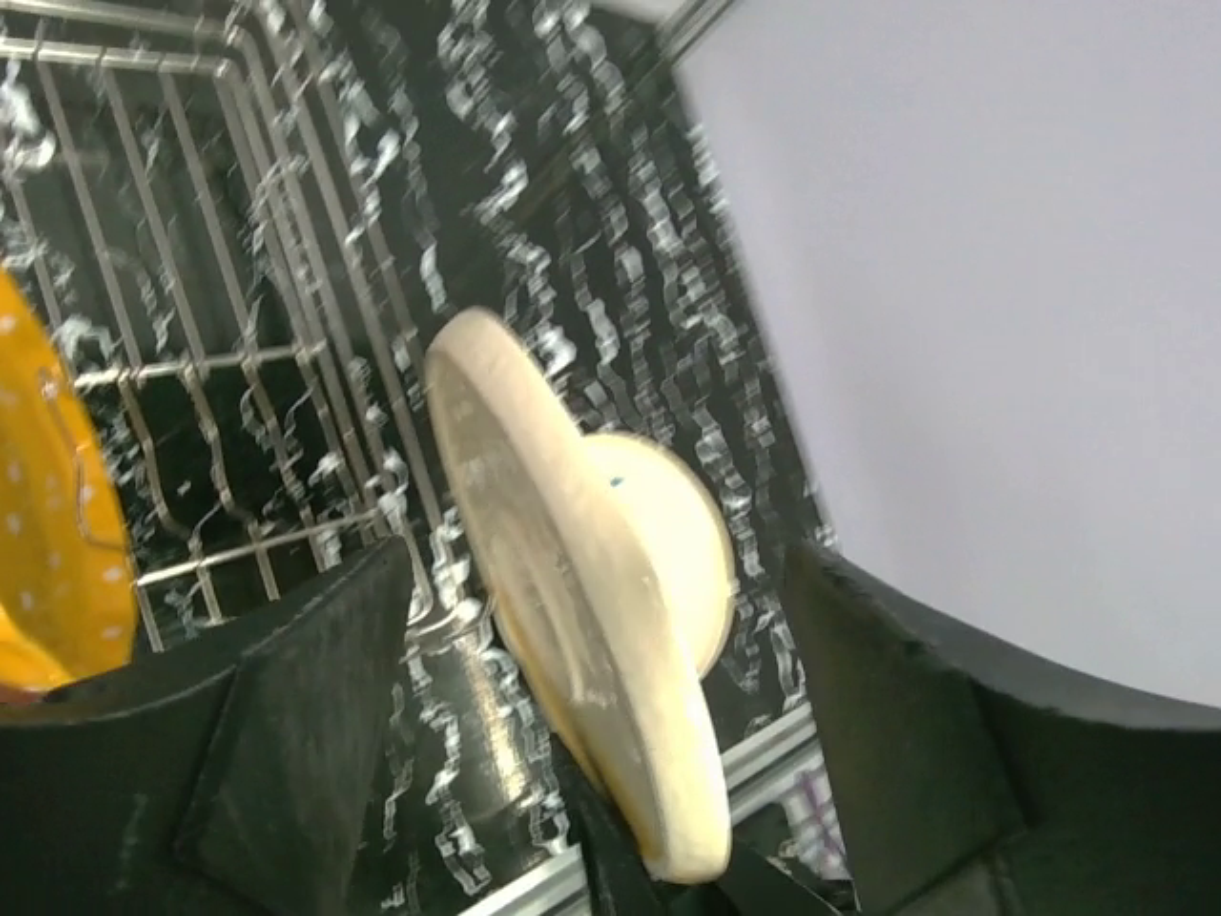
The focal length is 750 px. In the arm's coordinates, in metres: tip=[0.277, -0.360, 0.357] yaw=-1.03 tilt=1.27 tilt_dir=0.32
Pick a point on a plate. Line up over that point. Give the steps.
Plate: pixel (65, 573)
Spot straight below the gripper: (248, 659)
Error right in the picture: about -0.092 m
Error up in the picture: about 0.030 m
Picture right, in the arm's axes = (cos(yaw), sin(yaw)) = (cos(-1.03), sin(-1.03)) = (0.515, -0.857)
Picture up, in the arm's axes = (-sin(yaw), cos(yaw)) = (0.857, 0.515)
Move = error right * picture right + error up * picture up = -0.092 * (0.515, -0.857) + 0.030 * (0.857, 0.515) = (-0.022, 0.094) m
Target = tip + move = (0.277, -0.360) + (-0.022, 0.094) = (0.255, -0.266) m
Length of the move = sqrt((-0.022)^2 + 0.094^2) = 0.097 m
Already lined up (within 0.02 m)? 0.097 >= 0.02, so no
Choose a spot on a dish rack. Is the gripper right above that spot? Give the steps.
Dish rack: pixel (197, 249)
Spot straight below the gripper: (248, 659)
Error right in the picture: about -0.069 m
Error up in the picture: about 0.241 m
Picture right, in the arm's axes = (cos(yaw), sin(yaw)) = (cos(-1.03), sin(-1.03)) = (0.515, -0.857)
Picture up, in the arm's axes = (-sin(yaw), cos(yaw)) = (0.857, 0.515)
Move = error right * picture right + error up * picture up = -0.069 * (0.515, -0.857) + 0.241 * (0.857, 0.515) = (0.171, 0.183) m
Target = tip + move = (0.277, -0.360) + (0.171, 0.183) = (0.448, -0.177) m
Length of the move = sqrt(0.171^2 + 0.183^2) = 0.250 m
Lined up (within 0.02 m)? 0.250 >= 0.02, so no
